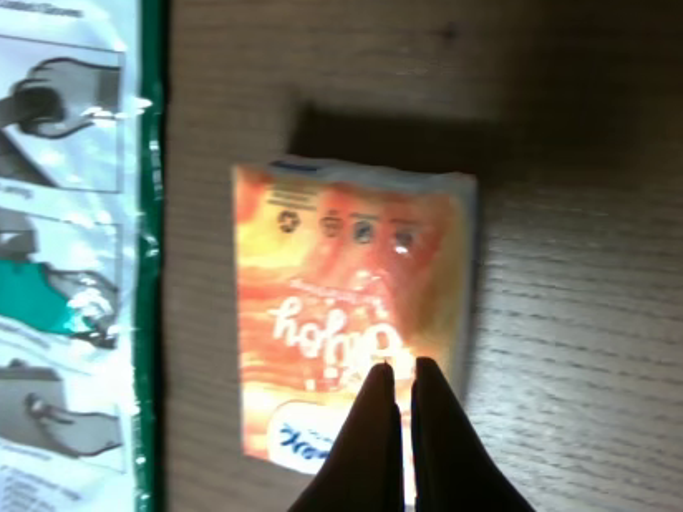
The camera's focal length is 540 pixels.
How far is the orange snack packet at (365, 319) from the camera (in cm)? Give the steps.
Real span ≈ 5.2 cm
Endpoints: (240, 314), (467, 324)
Span in pixels = √((467 - 240)² + (324 - 314)²) = 227 px
Distance from the camera = focal length × real span / span in pixels = 540 × 5.2 / 227 = 12.4 cm
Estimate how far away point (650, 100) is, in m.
0.113
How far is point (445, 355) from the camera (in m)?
0.117
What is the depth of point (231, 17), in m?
0.134
